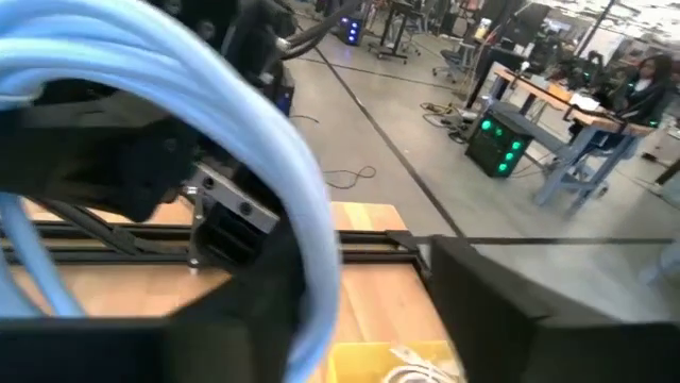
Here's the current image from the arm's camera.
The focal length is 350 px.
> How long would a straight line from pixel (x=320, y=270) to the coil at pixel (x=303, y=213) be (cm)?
1.5 centimeters
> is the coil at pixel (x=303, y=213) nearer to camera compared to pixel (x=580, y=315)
no
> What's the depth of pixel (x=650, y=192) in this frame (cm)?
419.8 centimeters
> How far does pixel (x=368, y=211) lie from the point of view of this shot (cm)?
80.9 centimeters
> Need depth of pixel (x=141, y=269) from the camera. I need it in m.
0.532 meters
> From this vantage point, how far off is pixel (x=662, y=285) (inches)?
99.7 inches
